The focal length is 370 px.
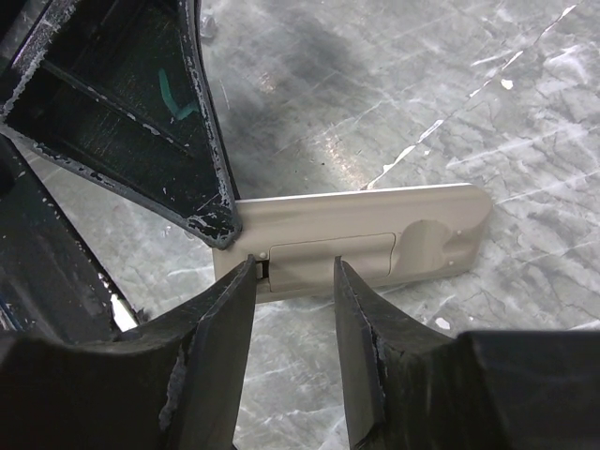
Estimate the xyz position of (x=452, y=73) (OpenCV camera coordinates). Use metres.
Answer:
(0.086, -0.088, 0.217)

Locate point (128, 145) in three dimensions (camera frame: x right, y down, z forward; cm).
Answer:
(-6.0, -2.6, 12.4)

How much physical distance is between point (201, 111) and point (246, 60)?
12.7cm

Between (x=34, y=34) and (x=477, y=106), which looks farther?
(x=477, y=106)

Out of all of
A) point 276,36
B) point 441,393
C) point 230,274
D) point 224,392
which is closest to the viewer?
point 441,393

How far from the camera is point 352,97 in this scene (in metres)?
0.222

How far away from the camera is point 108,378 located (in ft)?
0.156

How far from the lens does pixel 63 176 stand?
240 millimetres

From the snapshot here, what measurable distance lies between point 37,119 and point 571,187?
24.6cm

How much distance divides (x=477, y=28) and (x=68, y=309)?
30.2 centimetres

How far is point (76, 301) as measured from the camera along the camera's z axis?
0.745 ft

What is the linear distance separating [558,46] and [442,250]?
14.5 centimetres

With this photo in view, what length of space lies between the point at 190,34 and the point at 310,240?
0.283 feet

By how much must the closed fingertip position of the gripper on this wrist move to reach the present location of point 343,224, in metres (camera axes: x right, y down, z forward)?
(0.021, -0.018, 0.011)

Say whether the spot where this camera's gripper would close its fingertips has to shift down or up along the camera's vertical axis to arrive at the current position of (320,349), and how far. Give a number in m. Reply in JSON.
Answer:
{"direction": "down", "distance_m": 0.053}

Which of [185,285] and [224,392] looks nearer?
[224,392]

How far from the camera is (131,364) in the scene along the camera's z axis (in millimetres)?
47

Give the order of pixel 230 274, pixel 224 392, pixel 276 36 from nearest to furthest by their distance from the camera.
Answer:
pixel 224 392
pixel 230 274
pixel 276 36

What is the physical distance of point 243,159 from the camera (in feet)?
0.742

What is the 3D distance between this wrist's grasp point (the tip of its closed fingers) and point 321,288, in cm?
2.1

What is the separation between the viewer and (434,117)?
21.5 centimetres

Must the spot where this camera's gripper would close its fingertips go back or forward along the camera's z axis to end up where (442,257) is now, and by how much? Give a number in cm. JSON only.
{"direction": "forward", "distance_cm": 3.0}

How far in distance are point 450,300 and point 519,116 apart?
4.42 inches

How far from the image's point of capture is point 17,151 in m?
0.244

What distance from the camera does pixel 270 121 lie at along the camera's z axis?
0.227 metres

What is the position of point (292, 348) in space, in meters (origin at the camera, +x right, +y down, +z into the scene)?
(-0.008, 0.071, 0.210)

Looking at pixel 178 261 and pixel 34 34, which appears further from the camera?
pixel 178 261
